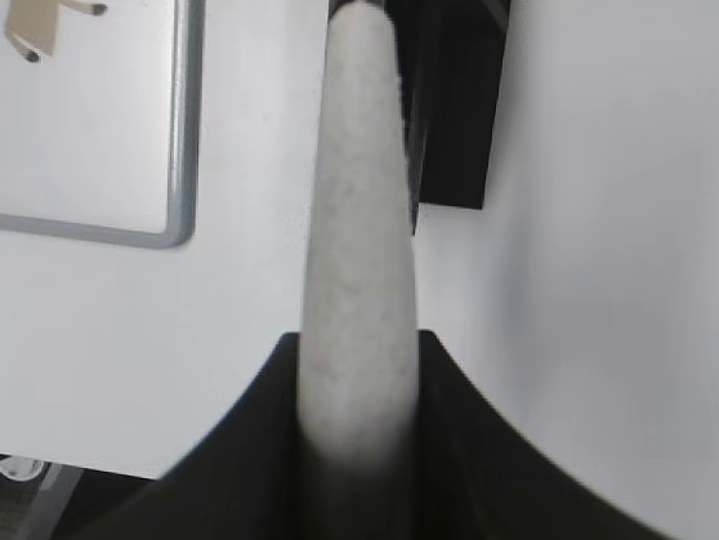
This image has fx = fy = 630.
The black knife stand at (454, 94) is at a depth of 27.5 centimeters.
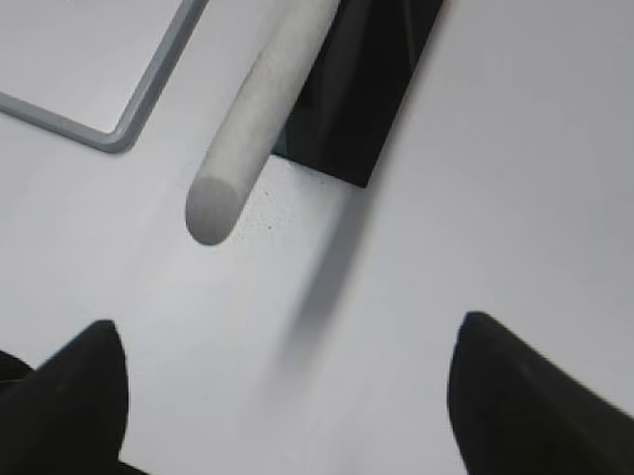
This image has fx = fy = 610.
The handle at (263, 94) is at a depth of 20.2 centimeters.
